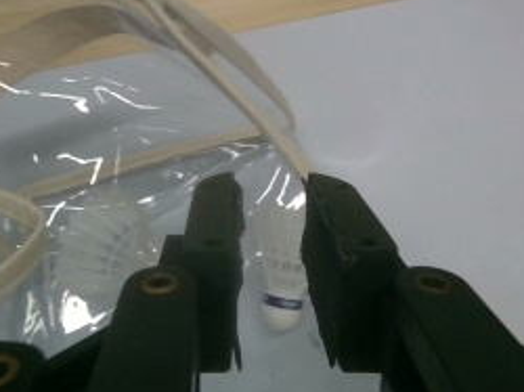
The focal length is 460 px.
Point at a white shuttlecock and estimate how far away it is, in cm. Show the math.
Location: (279, 221)
Opposite edges: (280, 205), (286, 329)
Size in pixels = √((286 - 280)² + (329 - 205)²) = 124 px
True size ≈ 8.5 cm
Depth = focal length × true size / size in pixels = 460 × 8.5 / 124 = 31.5 cm
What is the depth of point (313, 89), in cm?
37.1
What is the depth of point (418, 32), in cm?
40.1
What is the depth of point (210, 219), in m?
0.09
